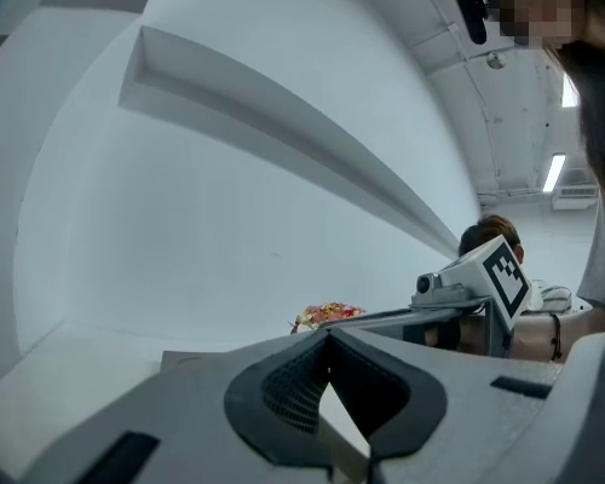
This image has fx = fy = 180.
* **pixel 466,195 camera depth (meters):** 1.95
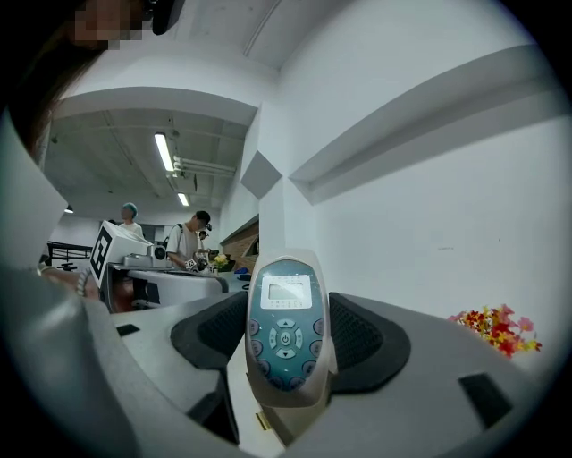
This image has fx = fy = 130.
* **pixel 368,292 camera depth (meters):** 0.46
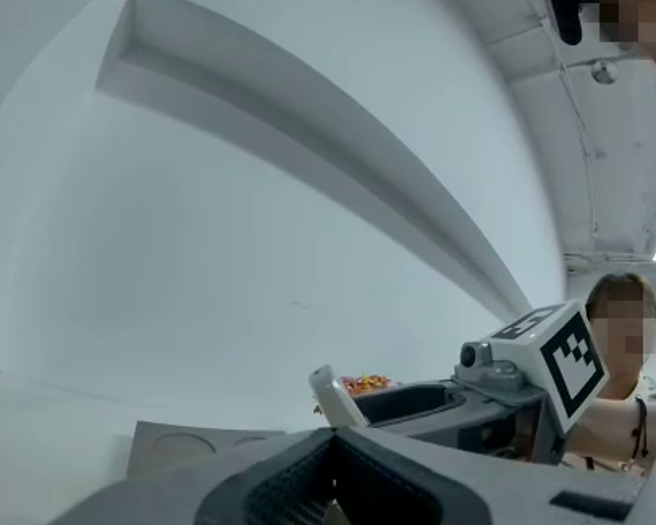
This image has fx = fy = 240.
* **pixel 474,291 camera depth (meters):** 1.14
